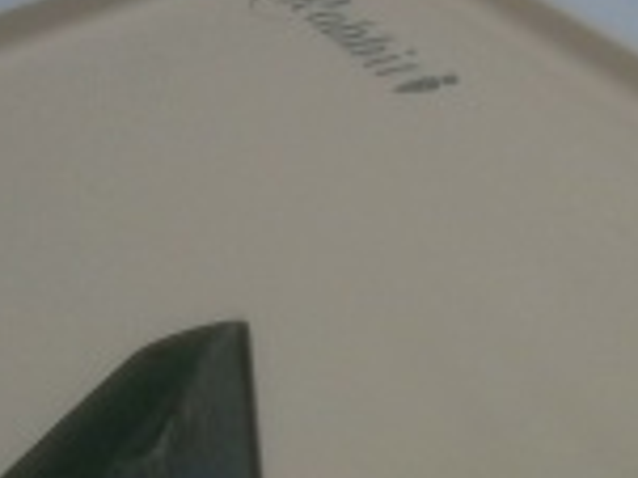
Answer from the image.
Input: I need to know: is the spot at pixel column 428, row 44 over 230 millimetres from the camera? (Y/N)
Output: Y.
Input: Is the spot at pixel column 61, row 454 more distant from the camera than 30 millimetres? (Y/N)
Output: Y.
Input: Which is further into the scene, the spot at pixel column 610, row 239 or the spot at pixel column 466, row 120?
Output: The spot at pixel column 466, row 120.
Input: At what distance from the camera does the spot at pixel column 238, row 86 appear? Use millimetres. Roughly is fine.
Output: Approximately 308 millimetres.
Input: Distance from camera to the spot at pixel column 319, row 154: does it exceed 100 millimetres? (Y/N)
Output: Y.
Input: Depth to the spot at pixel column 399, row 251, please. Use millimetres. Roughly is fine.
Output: Approximately 237 millimetres.
